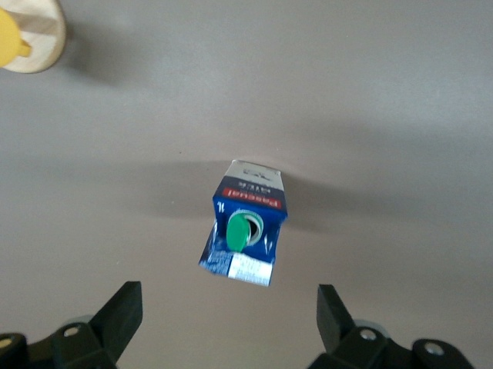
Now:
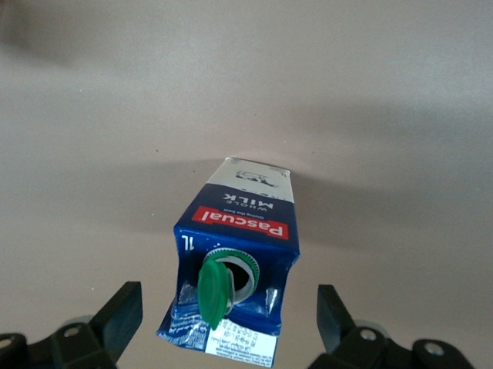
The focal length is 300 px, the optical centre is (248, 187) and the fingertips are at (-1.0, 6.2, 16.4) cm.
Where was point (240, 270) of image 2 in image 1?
[252, 223]
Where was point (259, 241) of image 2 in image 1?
[264, 208]
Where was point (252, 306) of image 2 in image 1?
[258, 247]
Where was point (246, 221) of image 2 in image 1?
[254, 197]
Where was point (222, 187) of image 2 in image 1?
[235, 178]
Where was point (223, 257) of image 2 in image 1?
[243, 215]
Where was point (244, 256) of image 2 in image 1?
[255, 216]
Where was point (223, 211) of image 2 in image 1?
[239, 191]
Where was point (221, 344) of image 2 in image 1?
[238, 271]
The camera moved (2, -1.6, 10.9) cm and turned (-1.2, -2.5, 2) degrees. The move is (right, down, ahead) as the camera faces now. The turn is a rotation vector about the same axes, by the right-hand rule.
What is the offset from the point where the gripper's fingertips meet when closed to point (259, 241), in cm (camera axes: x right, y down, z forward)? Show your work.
In image 1: (264, 208)
Lens distortion: small
Without the rotation = (264, 208) rotated by (1.2, 2.5, -2) degrees = (278, 201)
Disparity in y = 201 - 241 = -40 px
Pixels from centre = 201 - 187 = 14 px
Depth = (focal length · move down - pixels from centre · move ahead) / disparity = (300 · (-1.6) - 14 · 10.9) / (-40) = (-480 - 152.6) / (-40) = -632.6 / (-40) = 15.8 cm
Right of the camera = (x - centre x) · depth / focal length = (259 - 248) · 15.8 / 300 = 0.6 cm
Down from the camera = (y - centre y) · depth / focal length = (241 - 187) · 15.8 / 300 = 2.8 cm
Offset = (right, down, depth) - fingertips = (0.6, 2.8, 15.8) - (-1.0, 6.2, 16.4) = (1.6, -3.4, -0.6) cm
Between the fingers? no
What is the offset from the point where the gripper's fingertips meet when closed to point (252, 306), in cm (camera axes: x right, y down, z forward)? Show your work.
In image 1: (258, 247)
Lens distortion: small
Without the rotation = (258, 247) rotated by (1.2, 2.5, -2) degrees = (273, 240)
Disparity in y = 240 - 306 = -66 px
Pixels from centre = 240 - 187 = 53 px
Depth = (focal length · move down - pixels from centre · move ahead) / disparity = (300 · (-1.6) - 53 · 10.9) / (-66) = (-480 - 577.7) / (-66) = -1057.7 / (-66) = 16.0 cm
Right of the camera = (x - centre x) · depth / focal length = (252 - 248) · 16.0 / 300 = 0.2 cm
Down from the camera = (y - centre y) · depth / focal length = (306 - 187) · 16.0 / 300 = 6.3 cm
Offset = (right, down, depth) - fingertips = (0.2, 6.3, 16.0) - (-1.0, 6.2, 16.4) = (1.2, 0.1, -0.4) cm
Between the fingers? yes
